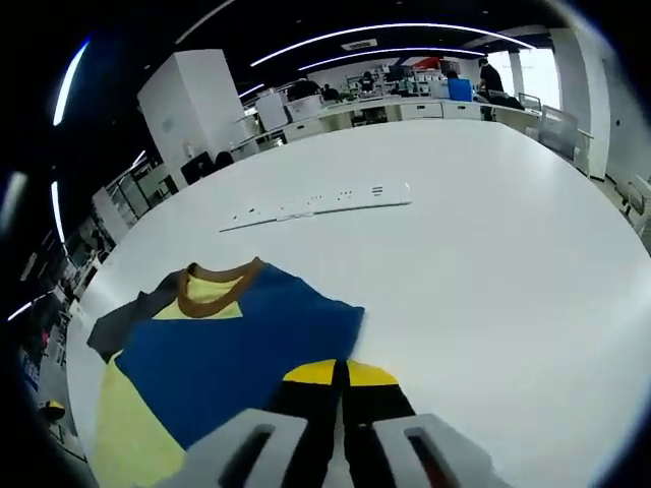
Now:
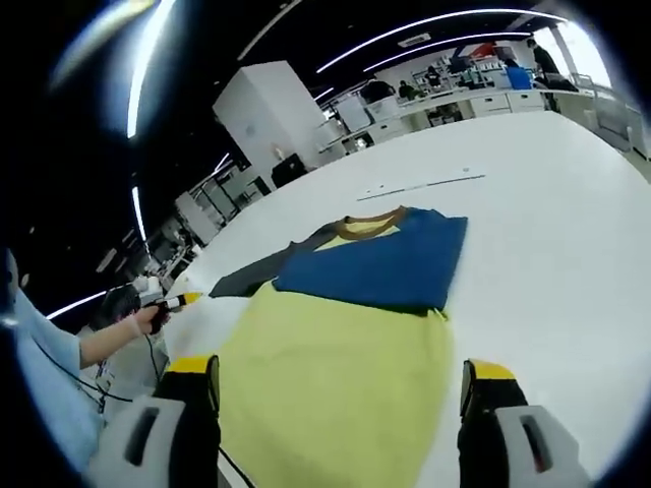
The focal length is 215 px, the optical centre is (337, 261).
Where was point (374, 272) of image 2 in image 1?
[195, 403]
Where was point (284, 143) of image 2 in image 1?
[197, 141]
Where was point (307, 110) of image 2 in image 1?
[230, 105]
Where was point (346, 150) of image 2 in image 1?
[260, 151]
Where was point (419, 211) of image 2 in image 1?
[278, 276]
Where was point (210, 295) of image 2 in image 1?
[87, 342]
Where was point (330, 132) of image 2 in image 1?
[244, 130]
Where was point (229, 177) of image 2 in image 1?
[147, 172]
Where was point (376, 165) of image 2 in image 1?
[266, 174]
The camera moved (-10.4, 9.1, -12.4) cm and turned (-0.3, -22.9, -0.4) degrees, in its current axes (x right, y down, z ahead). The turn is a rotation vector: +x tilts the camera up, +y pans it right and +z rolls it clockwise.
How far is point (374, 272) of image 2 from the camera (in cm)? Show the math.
Match in image 1: (195, 403)
Lens distortion: too large to triangulate
Depth ≈ 26.6 cm
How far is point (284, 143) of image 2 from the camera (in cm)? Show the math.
Match in image 1: (197, 141)
Lens distortion: too large to triangulate
Depth ≈ 242.6 cm
